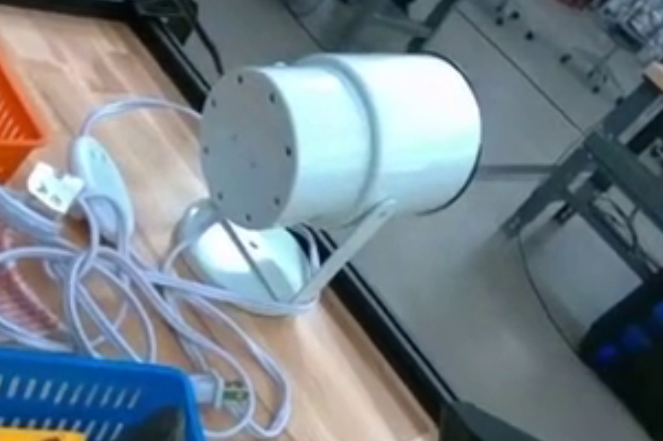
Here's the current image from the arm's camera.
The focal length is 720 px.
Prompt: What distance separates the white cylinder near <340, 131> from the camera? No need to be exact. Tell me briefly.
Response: The white cylinder near <340, 131> sits about 0.39 m away.

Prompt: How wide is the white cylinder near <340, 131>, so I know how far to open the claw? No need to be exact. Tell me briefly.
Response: It's about 0.10 m across.

